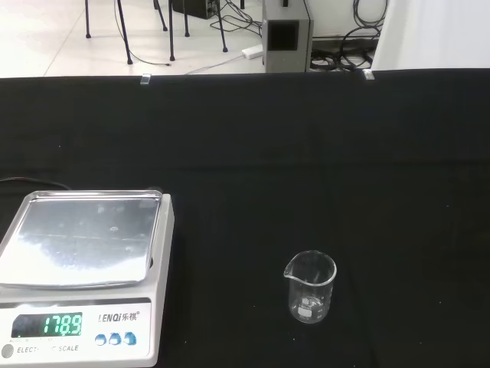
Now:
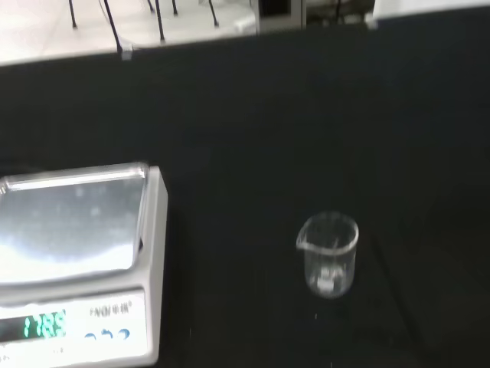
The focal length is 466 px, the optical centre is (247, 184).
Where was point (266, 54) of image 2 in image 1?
[271, 96]
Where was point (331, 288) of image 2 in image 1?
[309, 315]
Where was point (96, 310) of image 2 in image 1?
[109, 315]
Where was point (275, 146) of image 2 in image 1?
[272, 183]
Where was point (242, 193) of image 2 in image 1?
[240, 223]
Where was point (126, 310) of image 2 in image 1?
[134, 318]
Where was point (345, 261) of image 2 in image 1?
[323, 294]
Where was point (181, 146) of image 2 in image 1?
[189, 174]
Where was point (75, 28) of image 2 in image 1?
[88, 39]
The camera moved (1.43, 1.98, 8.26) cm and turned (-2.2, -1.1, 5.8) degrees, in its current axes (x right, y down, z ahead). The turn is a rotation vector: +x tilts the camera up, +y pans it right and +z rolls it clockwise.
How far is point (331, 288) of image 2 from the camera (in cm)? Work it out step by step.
In image 1: (309, 315)
Lens distortion: small
Without the rotation = (309, 315) rotated by (2.2, 1.1, -5.8) degrees = (329, 289)
Disparity in x = 329 - 331 = -2 px, too small to triangulate
Estimated depth ≈ 47.6 cm
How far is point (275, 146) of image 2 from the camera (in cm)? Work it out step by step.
In image 1: (272, 183)
Lens distortion: small
Without the rotation = (272, 183) rotated by (2.2, 1.1, -5.8) degrees = (280, 162)
Disparity in y = 162 - 146 = 16 px
Pixels from centre = 162 - 184 = -22 px
Depth = (focal length × move down - pixels from centre × move ahead) / disparity = (466 × 1.98 - (-22) × 8.26) / 16 = (922.68 - (-181.72)) / 16 = 1104.4 / 16 = 69.0 cm
